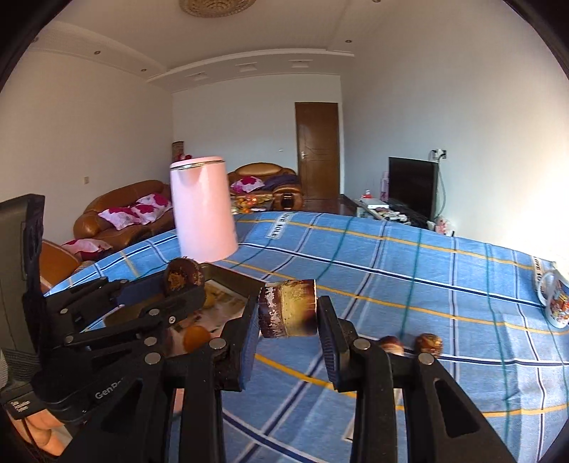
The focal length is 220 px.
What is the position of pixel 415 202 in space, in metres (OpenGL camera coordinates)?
(1.048, 0.348, -1.547)

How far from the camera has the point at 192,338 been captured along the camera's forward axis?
0.677 ft

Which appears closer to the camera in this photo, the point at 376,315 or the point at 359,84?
the point at 376,315

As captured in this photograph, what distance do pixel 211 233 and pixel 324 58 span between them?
13.291ft

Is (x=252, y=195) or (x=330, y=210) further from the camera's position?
(x=330, y=210)

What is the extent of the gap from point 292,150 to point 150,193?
2.760 metres

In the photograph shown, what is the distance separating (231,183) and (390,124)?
2743 mm

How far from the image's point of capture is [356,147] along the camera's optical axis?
10.892 ft

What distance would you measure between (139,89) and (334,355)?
4.504 m

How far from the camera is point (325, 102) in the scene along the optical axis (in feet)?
12.097

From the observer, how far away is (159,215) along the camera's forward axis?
240.9cm

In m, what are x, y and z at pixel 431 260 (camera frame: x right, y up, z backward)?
(0.268, -0.029, -0.340)

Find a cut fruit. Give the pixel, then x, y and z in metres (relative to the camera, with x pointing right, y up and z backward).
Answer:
(288, 312), at (0.001, -0.034, -0.109)

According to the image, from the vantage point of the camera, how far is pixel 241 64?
283.6 cm

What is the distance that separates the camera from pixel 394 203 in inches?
76.12

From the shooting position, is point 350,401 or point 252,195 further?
point 252,195

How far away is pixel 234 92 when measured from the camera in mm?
3527

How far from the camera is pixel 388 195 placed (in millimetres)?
2037
